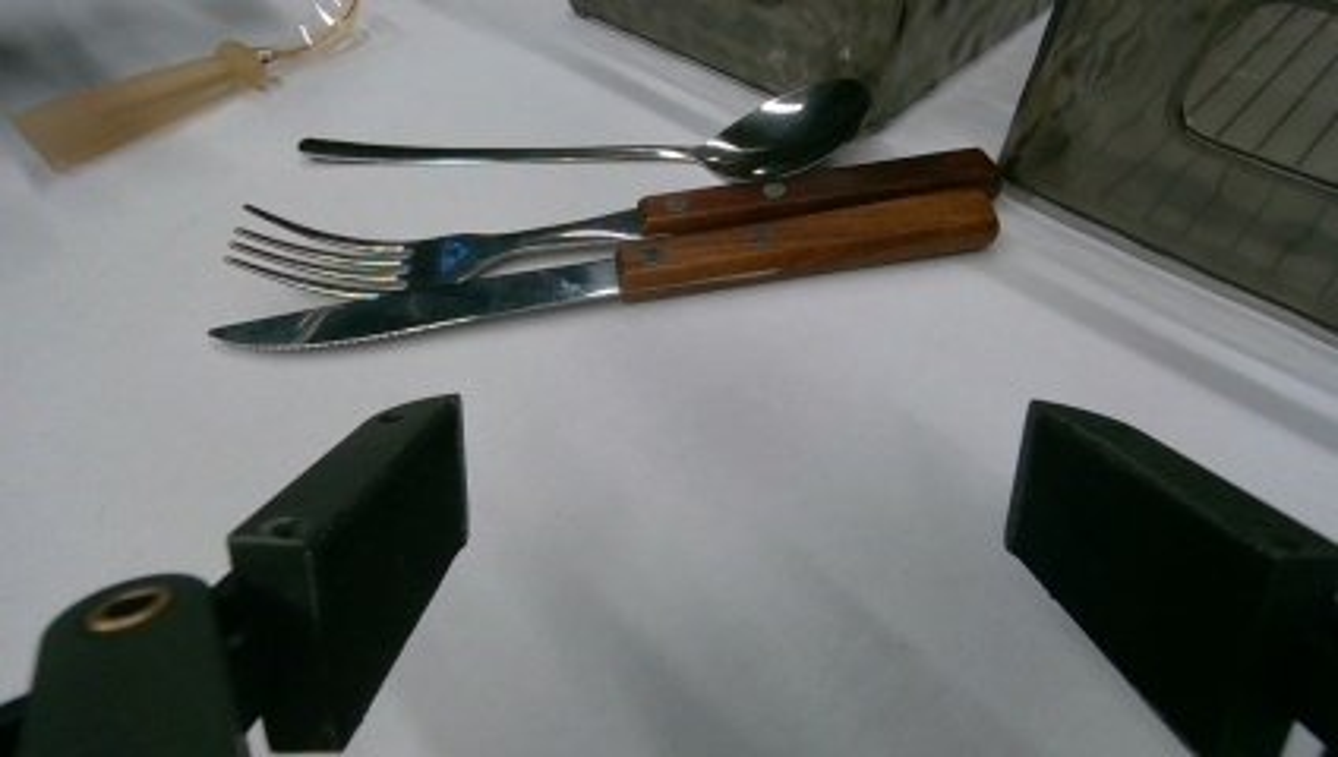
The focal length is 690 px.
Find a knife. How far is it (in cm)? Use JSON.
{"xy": [897, 228], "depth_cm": 16.9}
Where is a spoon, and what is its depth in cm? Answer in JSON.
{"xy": [799, 124], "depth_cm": 19.1}
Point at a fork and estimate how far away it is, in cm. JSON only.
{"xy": [345, 266], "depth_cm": 19.1}
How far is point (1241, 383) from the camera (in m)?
0.147
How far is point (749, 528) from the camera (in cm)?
13.6
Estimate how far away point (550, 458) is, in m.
0.149
